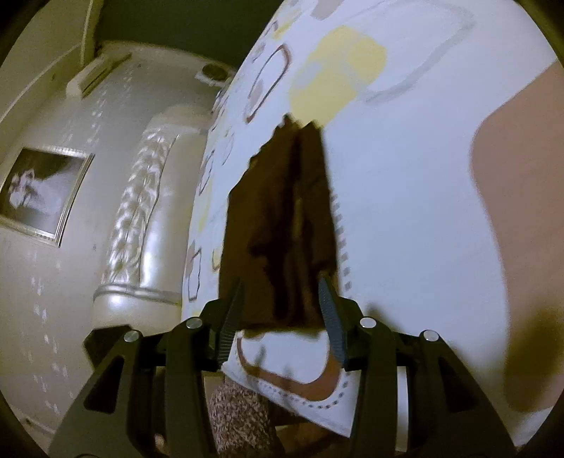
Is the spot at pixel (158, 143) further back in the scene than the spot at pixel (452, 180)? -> yes
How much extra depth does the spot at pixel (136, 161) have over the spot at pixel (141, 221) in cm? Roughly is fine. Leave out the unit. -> 17
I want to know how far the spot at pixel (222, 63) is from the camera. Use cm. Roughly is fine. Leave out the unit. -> 213
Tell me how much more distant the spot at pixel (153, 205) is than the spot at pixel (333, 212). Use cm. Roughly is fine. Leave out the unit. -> 99
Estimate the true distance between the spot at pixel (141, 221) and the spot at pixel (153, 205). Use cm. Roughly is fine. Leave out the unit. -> 13
